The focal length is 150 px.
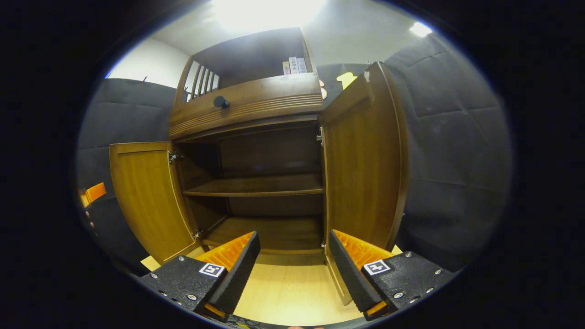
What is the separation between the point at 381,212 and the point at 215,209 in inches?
30.33

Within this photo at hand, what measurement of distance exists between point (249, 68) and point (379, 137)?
0.851m

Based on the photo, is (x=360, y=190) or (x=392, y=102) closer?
(x=392, y=102)

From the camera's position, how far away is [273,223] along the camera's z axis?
2.263ft

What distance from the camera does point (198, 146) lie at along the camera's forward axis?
0.583 meters

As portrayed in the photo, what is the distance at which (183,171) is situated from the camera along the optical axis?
0.470 metres

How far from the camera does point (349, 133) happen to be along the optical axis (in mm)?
189

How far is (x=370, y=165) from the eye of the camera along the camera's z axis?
0.144 metres

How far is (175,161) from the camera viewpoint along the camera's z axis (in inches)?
16.95

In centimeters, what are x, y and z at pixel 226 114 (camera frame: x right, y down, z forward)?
(-18.3, -16.8, 34.6)

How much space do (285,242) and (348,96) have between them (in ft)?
1.875

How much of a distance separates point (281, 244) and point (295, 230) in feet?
0.415

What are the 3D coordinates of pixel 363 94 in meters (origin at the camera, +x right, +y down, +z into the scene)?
(0.074, -0.088, 0.124)

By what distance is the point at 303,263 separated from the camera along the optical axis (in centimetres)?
45.5

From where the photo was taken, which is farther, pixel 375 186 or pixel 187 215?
pixel 187 215

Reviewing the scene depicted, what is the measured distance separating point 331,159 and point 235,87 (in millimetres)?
348

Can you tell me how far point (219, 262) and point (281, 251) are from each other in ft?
1.519

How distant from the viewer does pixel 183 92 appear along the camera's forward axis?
1.362 ft

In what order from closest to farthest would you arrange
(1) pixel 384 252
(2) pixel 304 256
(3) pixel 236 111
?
(1) pixel 384 252 < (3) pixel 236 111 < (2) pixel 304 256

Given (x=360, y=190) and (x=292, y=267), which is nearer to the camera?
(x=360, y=190)

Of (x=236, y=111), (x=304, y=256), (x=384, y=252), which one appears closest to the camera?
(x=384, y=252)

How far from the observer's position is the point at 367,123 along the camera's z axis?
0.133 metres

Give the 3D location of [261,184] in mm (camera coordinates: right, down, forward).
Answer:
(-115, 68, 507)
